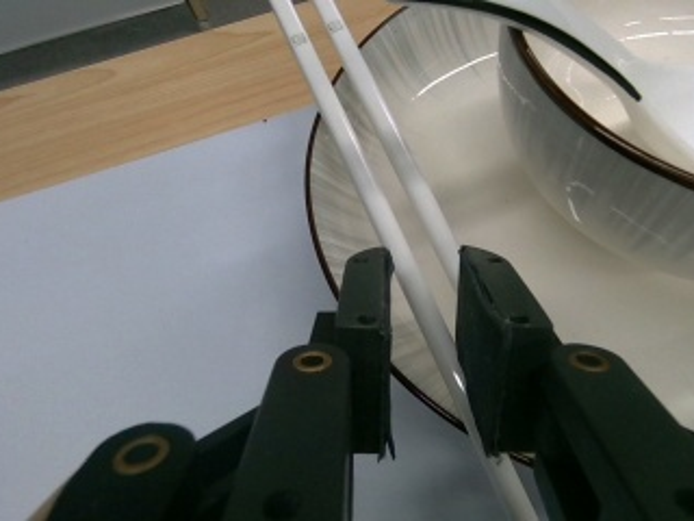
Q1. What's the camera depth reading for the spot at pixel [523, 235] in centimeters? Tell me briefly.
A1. Its depth is about 14.8 cm.

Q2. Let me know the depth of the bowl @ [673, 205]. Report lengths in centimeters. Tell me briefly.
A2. 8.2 cm from the camera.

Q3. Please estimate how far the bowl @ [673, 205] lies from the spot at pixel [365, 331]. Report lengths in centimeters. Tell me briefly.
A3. I'd say 6.1 cm.

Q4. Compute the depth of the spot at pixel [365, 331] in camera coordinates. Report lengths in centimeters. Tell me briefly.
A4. Looks like 7.2 cm.

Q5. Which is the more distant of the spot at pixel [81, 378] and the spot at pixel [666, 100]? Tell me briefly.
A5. Probably the spot at pixel [81, 378].

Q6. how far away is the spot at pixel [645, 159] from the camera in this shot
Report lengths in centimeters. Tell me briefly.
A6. It's 8.0 cm away.

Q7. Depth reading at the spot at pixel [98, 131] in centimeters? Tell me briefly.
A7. Roughly 23.8 cm.

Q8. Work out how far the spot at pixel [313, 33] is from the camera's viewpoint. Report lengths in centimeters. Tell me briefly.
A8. Estimated at 24.6 cm.

